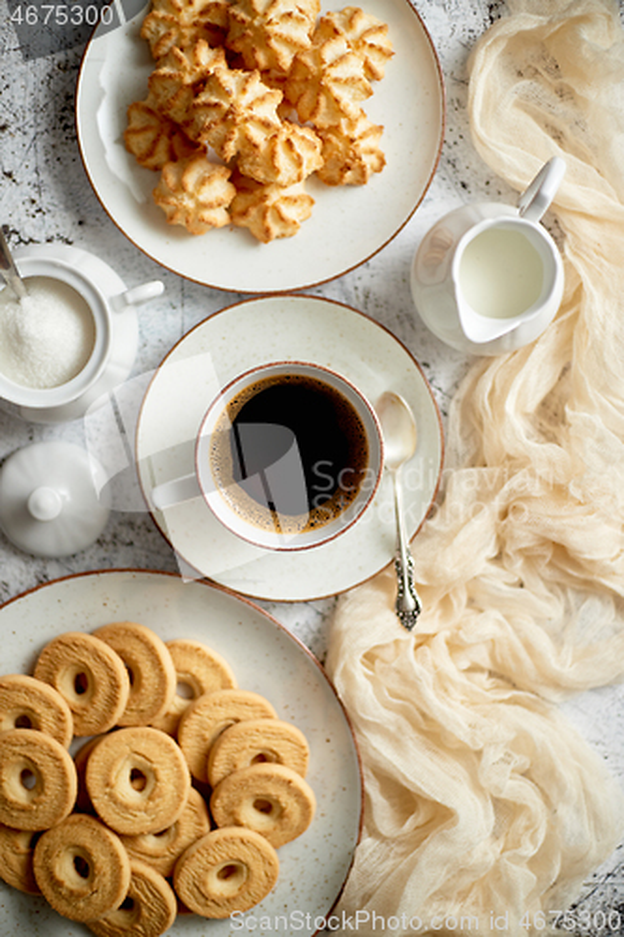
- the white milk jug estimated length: 10.4 cm.
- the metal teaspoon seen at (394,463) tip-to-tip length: 12.0 cm.
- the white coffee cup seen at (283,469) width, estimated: 8.9 cm.
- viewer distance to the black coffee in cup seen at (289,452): 48.4 cm.
